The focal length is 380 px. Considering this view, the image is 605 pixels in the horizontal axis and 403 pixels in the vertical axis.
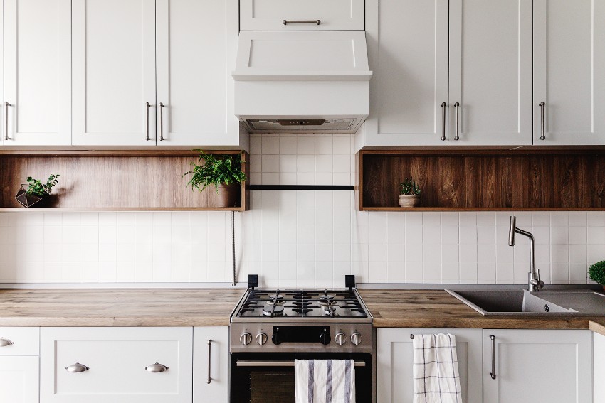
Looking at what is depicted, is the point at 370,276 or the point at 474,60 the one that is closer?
the point at 474,60

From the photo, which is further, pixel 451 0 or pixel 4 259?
pixel 4 259

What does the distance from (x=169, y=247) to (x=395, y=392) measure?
147cm

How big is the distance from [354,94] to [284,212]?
0.84 m

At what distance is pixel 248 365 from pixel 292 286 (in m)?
0.71

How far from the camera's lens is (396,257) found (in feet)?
7.48

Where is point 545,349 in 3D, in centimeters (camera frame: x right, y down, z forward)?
(107, 65, 167)

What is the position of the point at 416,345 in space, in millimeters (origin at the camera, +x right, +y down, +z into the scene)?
(486, 616, 1631)

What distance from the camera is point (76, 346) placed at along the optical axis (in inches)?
66.6

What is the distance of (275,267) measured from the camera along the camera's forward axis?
7.52 ft

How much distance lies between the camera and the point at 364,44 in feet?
6.04

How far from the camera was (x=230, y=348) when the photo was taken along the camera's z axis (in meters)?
1.67

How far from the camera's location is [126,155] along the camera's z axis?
2.23m

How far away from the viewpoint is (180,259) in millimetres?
2287

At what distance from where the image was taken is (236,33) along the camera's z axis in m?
1.91

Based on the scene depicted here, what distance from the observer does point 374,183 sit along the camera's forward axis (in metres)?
2.27

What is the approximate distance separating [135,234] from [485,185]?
2.11 meters

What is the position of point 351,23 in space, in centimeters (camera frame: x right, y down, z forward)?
(25, -89, 190)

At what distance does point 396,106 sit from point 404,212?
68 cm

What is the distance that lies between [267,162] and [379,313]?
1086mm
